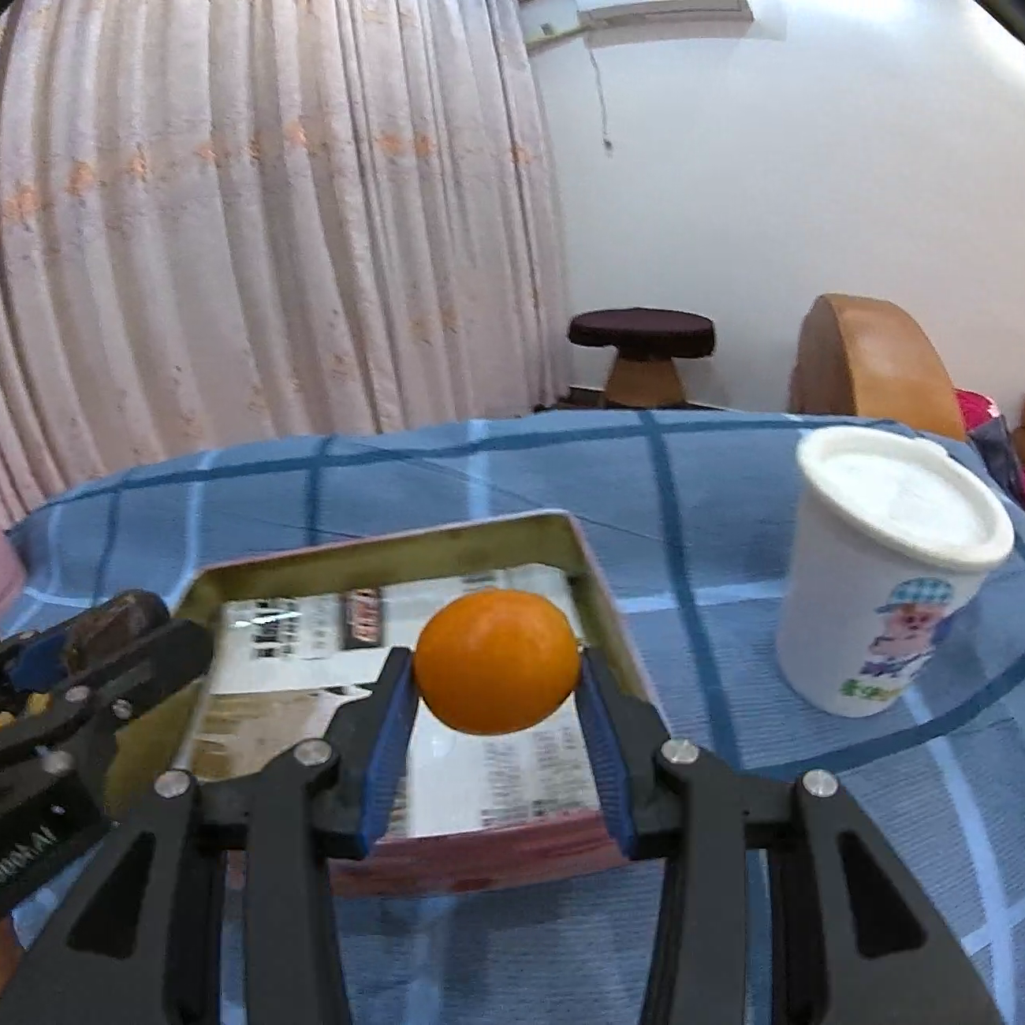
Question: Between the claim that the white cup is further left than the orange @ column 496, row 660 and the claim that the orange @ column 496, row 660 is further left than the white cup, which is mistaken, the second claim or the first claim?
Answer: the first claim

Question: Which sits closer to the frame's right border: the orange @ column 496, row 660 or the white cup?
Answer: the white cup

